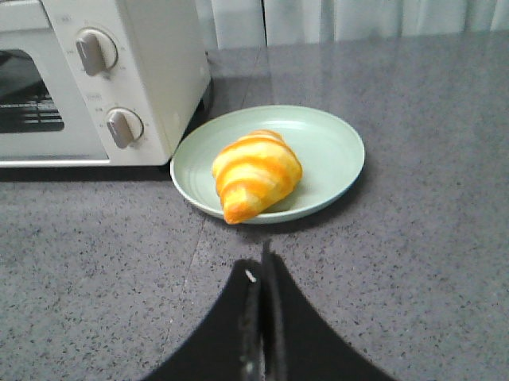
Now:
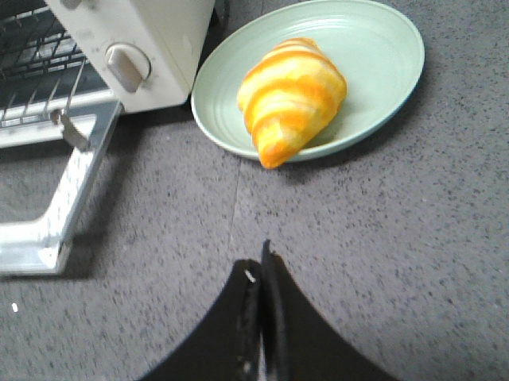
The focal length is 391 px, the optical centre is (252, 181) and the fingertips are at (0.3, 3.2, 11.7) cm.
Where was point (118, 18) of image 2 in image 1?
[126, 89]
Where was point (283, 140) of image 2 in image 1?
[246, 202]
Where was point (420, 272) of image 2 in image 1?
[344, 325]
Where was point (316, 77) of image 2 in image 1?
[279, 159]
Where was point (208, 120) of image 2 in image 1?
[183, 181]
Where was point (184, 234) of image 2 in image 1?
[143, 273]
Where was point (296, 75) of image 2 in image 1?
[264, 155]
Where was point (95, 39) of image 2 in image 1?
[101, 101]
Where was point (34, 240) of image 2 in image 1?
out of view
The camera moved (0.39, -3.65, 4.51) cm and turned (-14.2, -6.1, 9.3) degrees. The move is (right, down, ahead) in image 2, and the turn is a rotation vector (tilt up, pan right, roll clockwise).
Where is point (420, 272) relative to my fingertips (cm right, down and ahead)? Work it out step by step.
In image 1: (344, 325)
Lens distortion: small
With the camera's turn undone = (344, 325) rotated by (14.2, 6.1, -9.3) degrees = (397, 206)
Shift in y = 206 - 272 = -66 px
Pixels from centre = 206 - 181 = 25 px
Depth = (focal length · move down - pixels from centre · move ahead) / shift = (391 · (-3.65) - 25 · 4.51) / (-66) = (-1427.15 - 112.75) / (-66) = -1539.9 / (-66) = 23.3 cm
Right of the camera = (x - centre x) · depth / focal length = (420 - 252) · 23.3 / 391 = 10.0 cm
Down from the camera = (y - centre y) · depth / focal length = (272 - 181) · 23.3 / 391 = 5.4 cm
From the fingertips = (right, down, depth) - fingertips = (10.0, 5.4, 23.3) - (0.3, 3.2, 11.7) = (9.7, 2.2, 11.6) cm
Would the fingertips close on that exact spot? no
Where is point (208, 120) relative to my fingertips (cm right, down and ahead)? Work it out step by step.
In image 1: (183, 181)
Lens distortion: small
With the camera's turn undone = (183, 181) rotated by (14.2, 6.1, -9.3) degrees = (217, 91)
Shift in y = 91 - 120 = -29 px
Pixels from centre = 91 - 181 = -90 px
Depth = (focal length · move down - pixels from centre · move ahead) / shift = (391 · (-3.65) - (-90) · 4.51) / (-29) = (-1427.15 - (-405.9)) / (-29) = -1021.25 / (-29) = 35.2 cm
Right of the camera = (x - centre x) · depth / focal length = (208 - 252) · 35.2 / 391 = -4.0 cm
Down from the camera = (y - centre y) · depth / focal length = (120 - 181) · 35.2 / 391 = -5.5 cm
From the fingertips = (right, down, depth) - fingertips = (-4.0, -5.5, 35.2) - (0.3, 3.2, 11.7) = (-4.3, -8.7, 23.5) cm
Would the fingertips close on that exact spot? no
